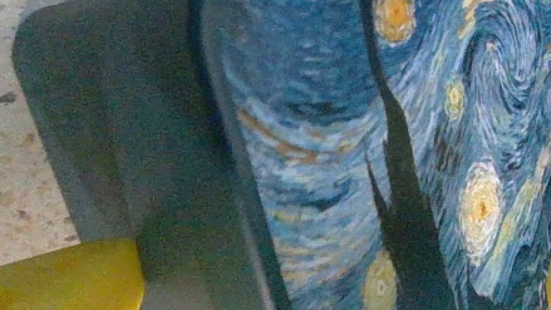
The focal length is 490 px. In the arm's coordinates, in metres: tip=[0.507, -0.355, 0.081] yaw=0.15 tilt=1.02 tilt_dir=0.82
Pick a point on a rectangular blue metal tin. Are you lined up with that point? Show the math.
Rectangular blue metal tin: at (438, 134)
Spot straight below the gripper: (344, 264)
Error right in the picture ≈ 0.014 m
Error up in the picture ≈ 0.024 m
Picture right, in the arm's axes = (cos(yaw), sin(yaw)) = (cos(0.15), sin(0.15)) = (0.989, 0.149)
Picture up, in the arm's axes = (-sin(yaw), cos(yaw)) = (-0.149, 0.989)
Move = error right × picture right + error up × picture up = 0.014 × (0.989, 0.149) + 0.024 × (-0.149, 0.989) = (0.010, 0.026) m
Goal = tip + move = (0.507, -0.355) + (0.010, 0.026) = (0.517, -0.329) m
Length of the move = √(0.010² + 0.026²) = 0.028 m
Lined up (within 0.02 m)? 0.028 ≥ 0.02, so no
